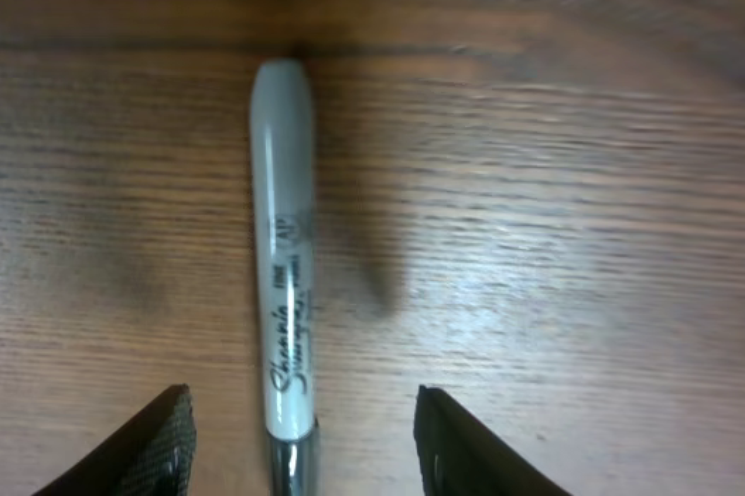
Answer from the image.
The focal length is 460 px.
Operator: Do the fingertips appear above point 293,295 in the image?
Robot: No
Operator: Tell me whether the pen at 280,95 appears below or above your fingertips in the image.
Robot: Above
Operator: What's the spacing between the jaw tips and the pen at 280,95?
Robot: Approx. 6.2cm
